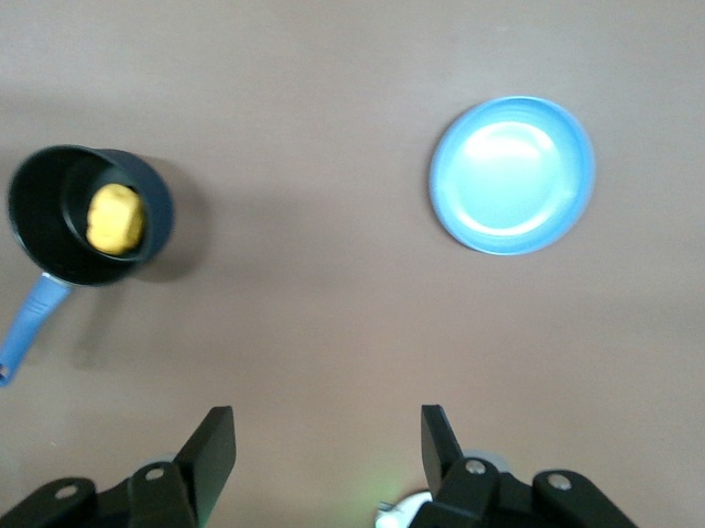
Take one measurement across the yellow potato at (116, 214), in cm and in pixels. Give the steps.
Actual size ≈ 8.9 cm
Edges: (112, 254), (119, 185)
Apparent size = √((119 − 112)² + (254 − 185)²) = 69 px
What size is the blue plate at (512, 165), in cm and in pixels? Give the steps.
Actual size ≈ 20.5 cm
Edges: (431, 176), (594, 176)
Apparent size = 594 − 431 = 163 px
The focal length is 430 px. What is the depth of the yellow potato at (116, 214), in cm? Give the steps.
Depth = focal length × actual size / apparent size = 430 × 8.9 / 69 = 55.5 cm
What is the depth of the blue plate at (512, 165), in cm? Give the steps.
Depth = focal length × actual size / apparent size = 430 × 20.5 / 163 = 54.1 cm
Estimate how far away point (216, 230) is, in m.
0.586
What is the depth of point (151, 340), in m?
0.634
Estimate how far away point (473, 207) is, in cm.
55.7
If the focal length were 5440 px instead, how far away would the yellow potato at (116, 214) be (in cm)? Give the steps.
Depth = focal length × actual size / apparent size = 5440 × 8.9 / 69 = 701.7 cm
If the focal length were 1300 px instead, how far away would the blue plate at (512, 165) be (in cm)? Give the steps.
Depth = focal length × actual size / apparent size = 1300 × 20.5 / 163 = 163.5 cm
